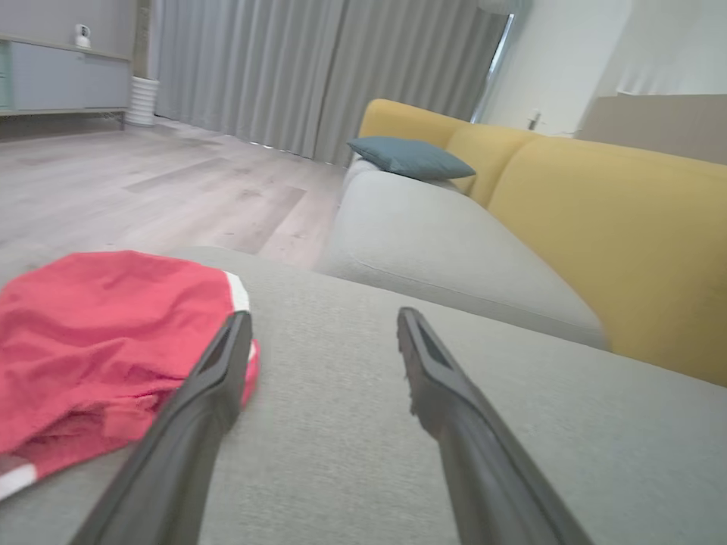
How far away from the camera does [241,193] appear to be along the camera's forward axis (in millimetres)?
2004

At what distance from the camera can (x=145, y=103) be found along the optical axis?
285.2 cm

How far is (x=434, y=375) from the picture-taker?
8.0 centimetres

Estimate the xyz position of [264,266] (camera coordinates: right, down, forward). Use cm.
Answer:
(-13.2, -0.8, 48.7)

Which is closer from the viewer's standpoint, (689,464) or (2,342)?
(2,342)

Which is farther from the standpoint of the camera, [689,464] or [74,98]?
[74,98]

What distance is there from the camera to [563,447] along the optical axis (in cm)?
31.1

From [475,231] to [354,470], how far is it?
87.9 centimetres

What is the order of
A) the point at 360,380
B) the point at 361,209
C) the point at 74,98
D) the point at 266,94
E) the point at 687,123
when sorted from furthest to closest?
the point at 266,94 > the point at 74,98 > the point at 687,123 > the point at 361,209 > the point at 360,380

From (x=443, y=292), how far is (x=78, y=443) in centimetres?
59.5

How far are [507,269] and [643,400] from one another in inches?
16.10

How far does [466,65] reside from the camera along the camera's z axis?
11.328 ft

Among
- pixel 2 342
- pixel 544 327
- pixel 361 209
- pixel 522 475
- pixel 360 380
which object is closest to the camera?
pixel 522 475

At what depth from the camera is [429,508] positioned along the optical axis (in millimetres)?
231

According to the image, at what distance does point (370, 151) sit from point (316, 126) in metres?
2.061

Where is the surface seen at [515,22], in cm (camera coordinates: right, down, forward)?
(123.7, -205.1, 319.1)

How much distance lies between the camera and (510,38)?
320.6cm

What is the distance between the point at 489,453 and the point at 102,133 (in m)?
3.102

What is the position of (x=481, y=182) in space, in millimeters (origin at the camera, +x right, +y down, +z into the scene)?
(548, -421, 1824)

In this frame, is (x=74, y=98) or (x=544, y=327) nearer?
(x=544, y=327)

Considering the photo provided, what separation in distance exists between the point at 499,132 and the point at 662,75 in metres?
0.667

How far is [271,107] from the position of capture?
3564mm

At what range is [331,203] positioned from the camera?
7.642 ft
